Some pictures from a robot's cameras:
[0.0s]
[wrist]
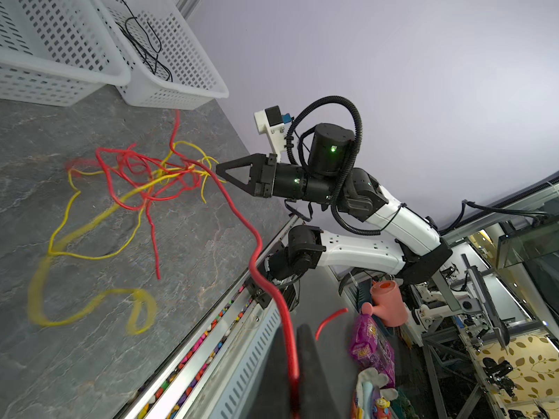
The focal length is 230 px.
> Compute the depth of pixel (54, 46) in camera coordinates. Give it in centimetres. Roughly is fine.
37 centimetres
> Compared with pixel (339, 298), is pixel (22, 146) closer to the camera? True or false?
true
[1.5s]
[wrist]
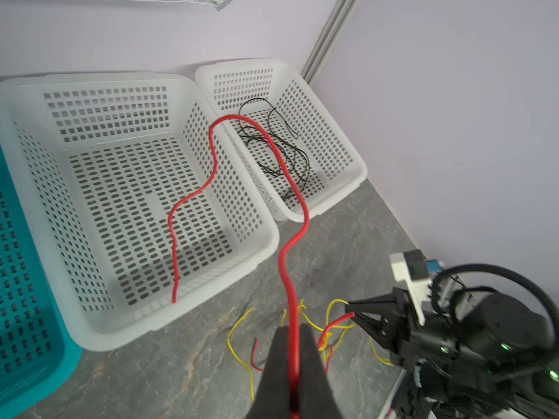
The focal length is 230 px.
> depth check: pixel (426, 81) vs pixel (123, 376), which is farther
pixel (426, 81)
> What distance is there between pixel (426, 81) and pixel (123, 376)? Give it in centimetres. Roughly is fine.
78 centimetres
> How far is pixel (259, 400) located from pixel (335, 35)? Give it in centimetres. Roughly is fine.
80 centimetres
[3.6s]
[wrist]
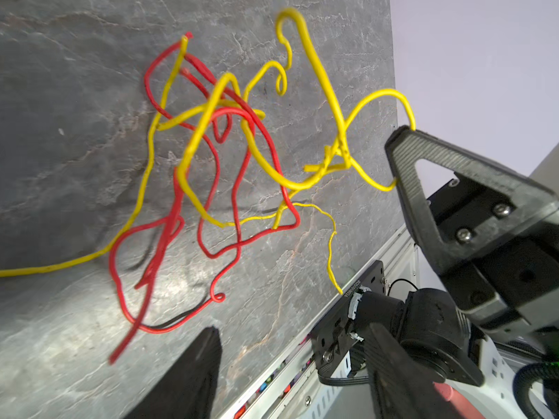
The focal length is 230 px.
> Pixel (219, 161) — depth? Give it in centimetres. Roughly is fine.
19 centimetres
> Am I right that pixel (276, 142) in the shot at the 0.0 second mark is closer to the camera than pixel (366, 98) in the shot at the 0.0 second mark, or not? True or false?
true
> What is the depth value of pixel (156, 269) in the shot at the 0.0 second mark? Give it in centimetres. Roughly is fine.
37 centimetres
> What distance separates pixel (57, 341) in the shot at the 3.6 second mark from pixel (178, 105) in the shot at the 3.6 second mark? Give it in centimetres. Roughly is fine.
15 centimetres
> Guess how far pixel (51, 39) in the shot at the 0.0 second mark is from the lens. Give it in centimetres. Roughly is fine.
37 centimetres
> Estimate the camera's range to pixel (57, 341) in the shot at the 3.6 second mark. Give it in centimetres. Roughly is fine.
13 centimetres
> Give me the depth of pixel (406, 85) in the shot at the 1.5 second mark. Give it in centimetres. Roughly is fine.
58 centimetres
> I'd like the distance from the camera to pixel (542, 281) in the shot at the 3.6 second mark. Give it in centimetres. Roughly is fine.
11 centimetres
